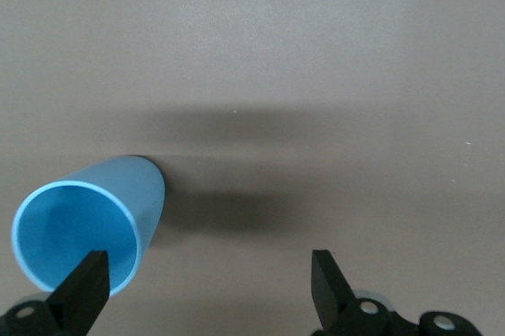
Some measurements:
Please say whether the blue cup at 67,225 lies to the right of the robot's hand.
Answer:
no
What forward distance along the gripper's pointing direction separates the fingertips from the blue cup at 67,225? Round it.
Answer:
I'd say 4 in.
